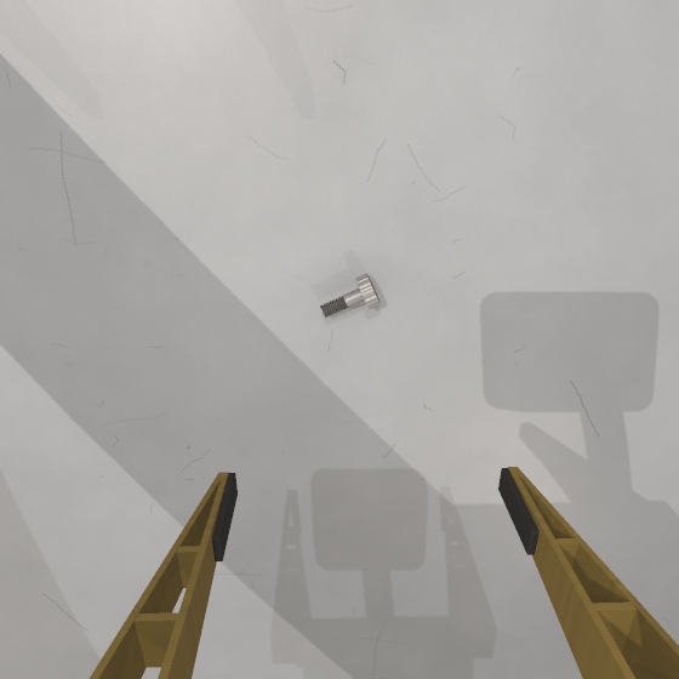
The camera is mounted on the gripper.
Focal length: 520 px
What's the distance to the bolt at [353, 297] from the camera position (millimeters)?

217 millimeters

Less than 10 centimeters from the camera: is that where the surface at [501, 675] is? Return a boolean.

false

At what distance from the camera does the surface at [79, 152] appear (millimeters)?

201 millimeters

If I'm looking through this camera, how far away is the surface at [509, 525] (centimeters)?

27.9 centimeters

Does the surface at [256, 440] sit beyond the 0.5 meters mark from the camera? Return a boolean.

false

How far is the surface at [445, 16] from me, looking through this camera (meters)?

0.186 meters

